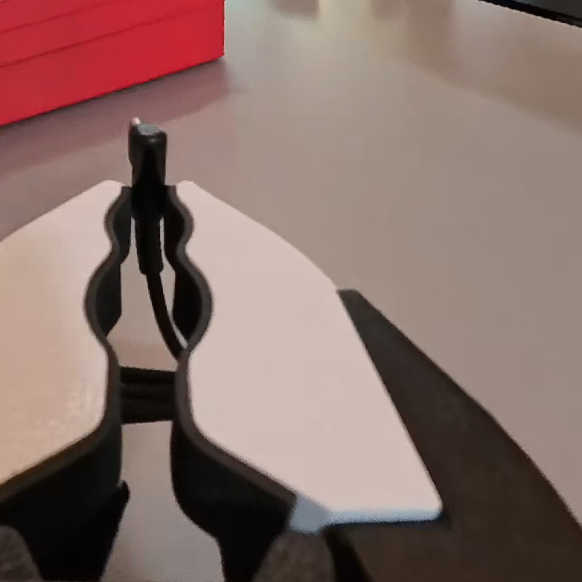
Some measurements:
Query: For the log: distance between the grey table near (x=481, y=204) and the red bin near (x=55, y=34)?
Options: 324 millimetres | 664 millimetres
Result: 324 millimetres
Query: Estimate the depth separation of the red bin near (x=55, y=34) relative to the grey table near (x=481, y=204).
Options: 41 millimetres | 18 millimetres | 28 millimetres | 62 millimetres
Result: 62 millimetres
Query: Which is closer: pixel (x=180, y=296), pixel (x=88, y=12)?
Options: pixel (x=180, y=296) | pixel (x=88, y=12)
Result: pixel (x=180, y=296)
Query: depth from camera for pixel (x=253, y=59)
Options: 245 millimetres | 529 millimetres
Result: 529 millimetres
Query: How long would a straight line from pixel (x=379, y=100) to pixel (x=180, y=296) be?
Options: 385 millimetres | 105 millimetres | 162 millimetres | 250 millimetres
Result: 385 millimetres
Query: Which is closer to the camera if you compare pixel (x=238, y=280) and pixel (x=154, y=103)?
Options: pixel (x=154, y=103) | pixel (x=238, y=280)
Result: pixel (x=238, y=280)
